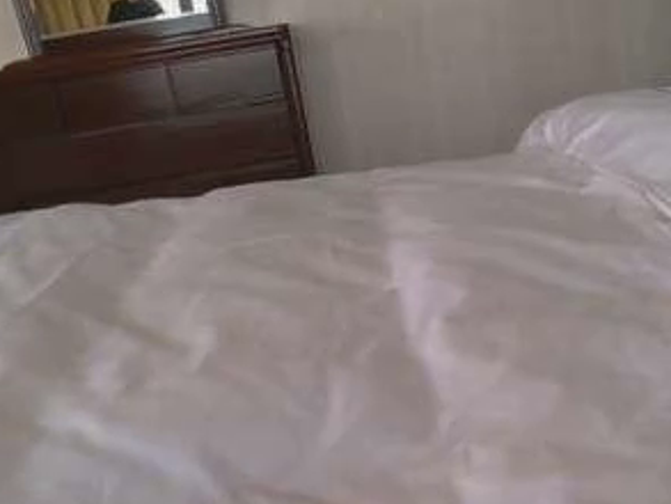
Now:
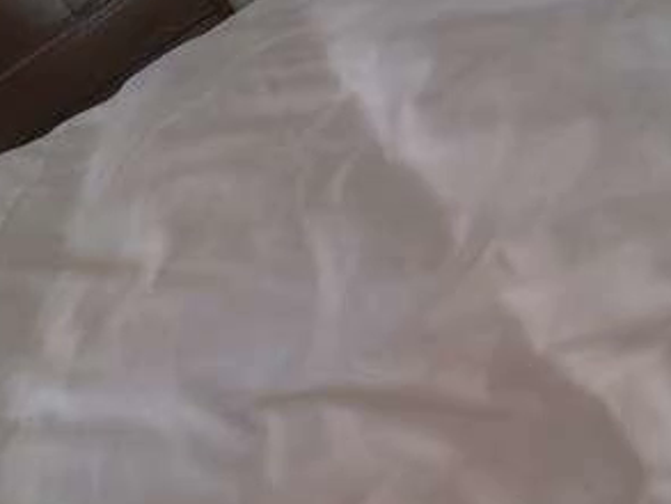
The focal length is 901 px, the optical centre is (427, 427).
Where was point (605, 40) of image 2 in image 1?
[593, 331]
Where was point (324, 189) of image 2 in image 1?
[353, 351]
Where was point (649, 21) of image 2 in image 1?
[627, 331]
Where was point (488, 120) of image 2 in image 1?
[492, 353]
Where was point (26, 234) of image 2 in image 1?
[88, 284]
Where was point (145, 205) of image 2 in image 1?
[203, 303]
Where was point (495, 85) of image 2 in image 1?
[506, 330]
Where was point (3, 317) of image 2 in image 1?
[54, 344]
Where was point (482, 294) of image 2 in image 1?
[443, 472]
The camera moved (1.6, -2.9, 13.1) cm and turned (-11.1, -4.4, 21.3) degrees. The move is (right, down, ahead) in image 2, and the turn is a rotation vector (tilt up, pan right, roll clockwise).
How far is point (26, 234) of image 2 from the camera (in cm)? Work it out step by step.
Same point in image 1: (88, 284)
Lens distortion: small
Corrected for the turn = (88, 284) rotated by (11.1, 4.4, -21.3) degrees = (92, 233)
Shift in x = 92 - 26 = 66 px
Pixels from centre = 92 - 427 = -335 px
Depth = (focal length * move right - pixels from centre * move ahead) / shift = (901 * 1.6 - (-335) * 13.1) / 66 = (1441.6 - (-4388.5)) / 66 = 5830.1 / 66 = 88.3 cm
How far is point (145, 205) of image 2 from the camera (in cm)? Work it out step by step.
Same point in image 1: (203, 303)
Lens distortion: small
Corrected for the turn = (203, 303) rotated by (11.1, 4.4, -21.3) degrees = (204, 207)
Shift in x = 204 - 145 = 59 px
Pixels from centre = 204 - 427 = -223 px
Depth = (focal length * move right - pixels from centre * move ahead) / shift = (901 * 1.6 - (-223) * 13.1) / 59 = (1441.6 - (-2921.3)) / 59 = 4362.9 / 59 = 73.9 cm
